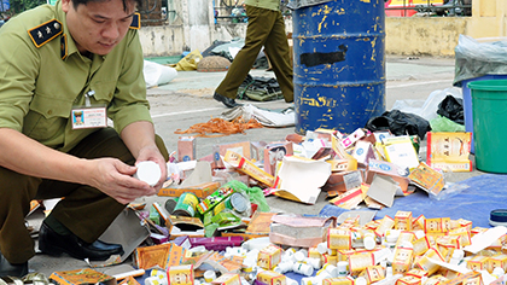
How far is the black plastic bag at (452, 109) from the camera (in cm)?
578.9
